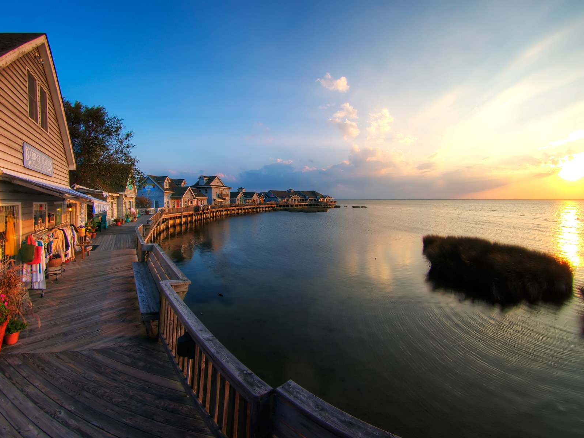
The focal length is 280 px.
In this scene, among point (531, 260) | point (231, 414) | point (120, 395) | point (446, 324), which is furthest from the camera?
point (531, 260)

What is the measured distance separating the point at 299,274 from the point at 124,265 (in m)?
9.15

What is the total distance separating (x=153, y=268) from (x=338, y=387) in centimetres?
528

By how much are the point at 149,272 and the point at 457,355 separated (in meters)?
8.79

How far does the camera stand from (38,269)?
20.8ft

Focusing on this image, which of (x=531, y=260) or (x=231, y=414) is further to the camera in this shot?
(x=531, y=260)

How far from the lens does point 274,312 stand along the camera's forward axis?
35.1 feet

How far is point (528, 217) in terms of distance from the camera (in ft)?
209

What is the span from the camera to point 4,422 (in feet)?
9.18

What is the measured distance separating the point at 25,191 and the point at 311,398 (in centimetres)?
844

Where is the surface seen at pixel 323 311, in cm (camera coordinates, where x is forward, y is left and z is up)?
(1082, -118, -359)

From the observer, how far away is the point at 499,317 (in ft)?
35.4

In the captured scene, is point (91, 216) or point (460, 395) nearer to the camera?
point (460, 395)

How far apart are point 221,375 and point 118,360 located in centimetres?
230

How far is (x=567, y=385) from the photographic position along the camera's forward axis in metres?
6.93

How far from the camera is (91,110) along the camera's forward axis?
1925 centimetres

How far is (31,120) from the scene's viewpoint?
284 inches

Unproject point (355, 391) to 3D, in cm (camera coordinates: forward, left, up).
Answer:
(655, -147, -402)

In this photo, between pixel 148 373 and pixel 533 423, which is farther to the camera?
pixel 533 423

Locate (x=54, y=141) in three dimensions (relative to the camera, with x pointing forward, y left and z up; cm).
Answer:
(929, 812, 262)

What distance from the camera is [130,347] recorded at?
433 cm

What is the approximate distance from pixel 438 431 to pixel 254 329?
556 centimetres

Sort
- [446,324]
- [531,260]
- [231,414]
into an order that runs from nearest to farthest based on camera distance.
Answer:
1. [231,414]
2. [446,324]
3. [531,260]
